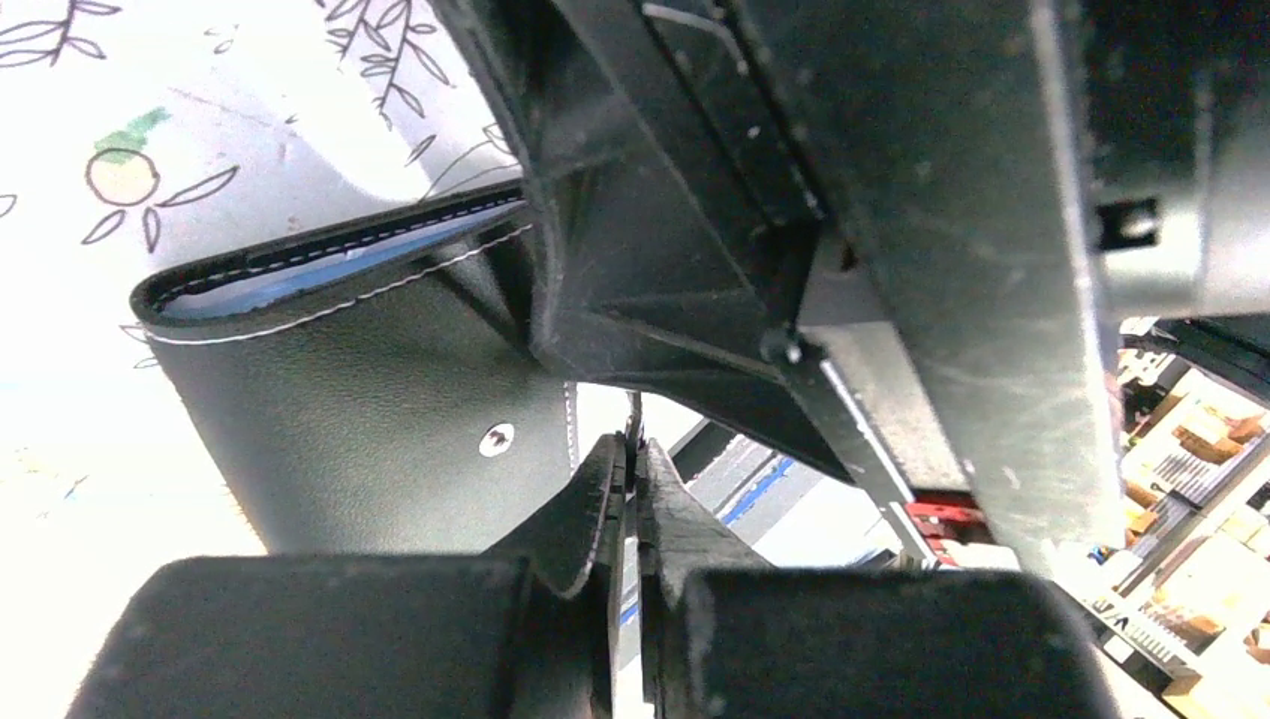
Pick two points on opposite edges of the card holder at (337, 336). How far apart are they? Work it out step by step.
Real span ≈ 6.1 cm
Opposite edges: (203, 437), (530, 358)
Span in the image = √((530 - 203)² + (437 - 358)²) = 336 px
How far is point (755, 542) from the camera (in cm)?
36.1
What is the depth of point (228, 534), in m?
0.139
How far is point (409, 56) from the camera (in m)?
0.103
